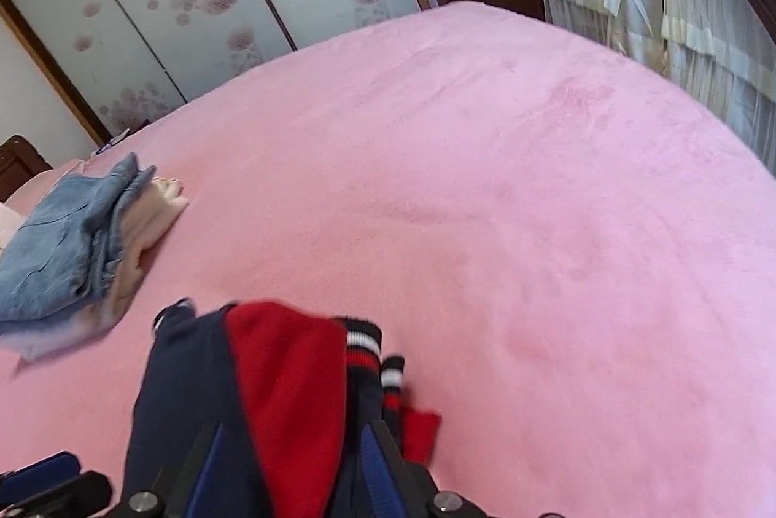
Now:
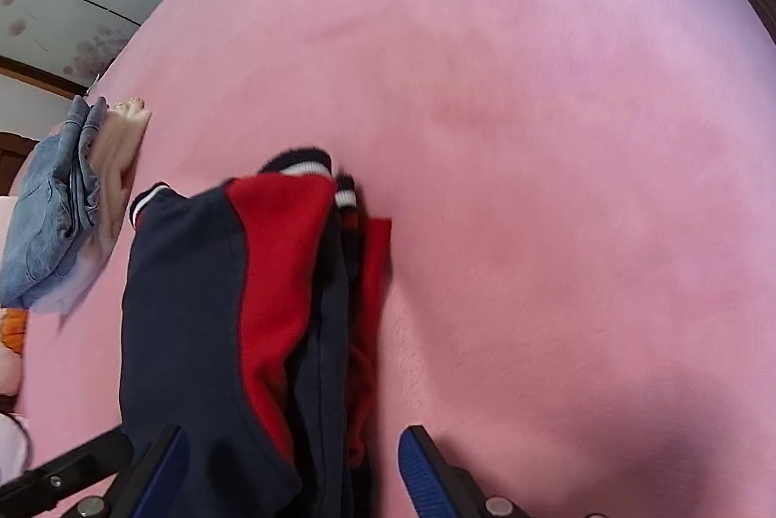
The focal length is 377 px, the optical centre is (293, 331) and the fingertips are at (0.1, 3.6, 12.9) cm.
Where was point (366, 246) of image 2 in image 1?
[405, 429]
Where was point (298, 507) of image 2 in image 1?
out of view
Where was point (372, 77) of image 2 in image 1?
[450, 279]
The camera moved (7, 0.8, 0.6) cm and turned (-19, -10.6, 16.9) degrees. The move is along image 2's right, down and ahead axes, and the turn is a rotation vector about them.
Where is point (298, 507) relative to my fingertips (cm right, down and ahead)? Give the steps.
Match in image 1: out of view, so can't triangulate
Estimated depth ~ 12.4 cm
Right of the camera ~ 0.2 cm
Down from the camera ~ 6.2 cm
Offset = (right, down, depth) - fingertips = (0.2, 6.2, 12.4) - (0.1, 3.6, 12.9) = (0.1, 2.6, -0.5) cm
Would closing now pinch that exact spot? no
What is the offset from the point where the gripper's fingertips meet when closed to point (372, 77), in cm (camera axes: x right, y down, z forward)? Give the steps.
Match in image 1: (450, 279)
Lens distortion: large, but it has little effect on this depth
Corrected for the turn = (450, 279) rotated by (19, 10.6, -16.9) degrees = (520, 58)
Shift in x = 520 - 372 = 148 px
Pixels from centre = 520 - 293 = 227 px
Depth = (focal length * move right - pixels from centre * move ahead) / shift = (377 * 7 - 227 * 0.6) / 148 = (2639 - 136.2) / 148 = 2502.8 / 148 = 16.9 cm
Right of the camera ~ 4.3 cm
Down from the camera ~ -13.9 cm
Offset = (right, down, depth) - fingertips = (4.3, -13.9, 16.9) - (0.1, 3.6, 12.9) = (4.2, -17.5, 4.0) cm
Would closing now pinch that exact spot? no
